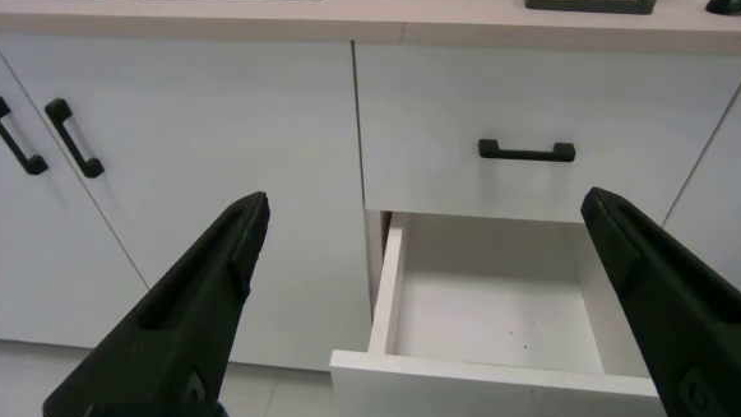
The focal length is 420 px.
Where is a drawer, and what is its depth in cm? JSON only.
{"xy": [631, 105], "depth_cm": 41.6}
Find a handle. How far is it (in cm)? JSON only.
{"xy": [59, 111], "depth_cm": 47.4}
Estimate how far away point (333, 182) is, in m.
0.51
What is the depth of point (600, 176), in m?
0.47
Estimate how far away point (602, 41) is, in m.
0.37
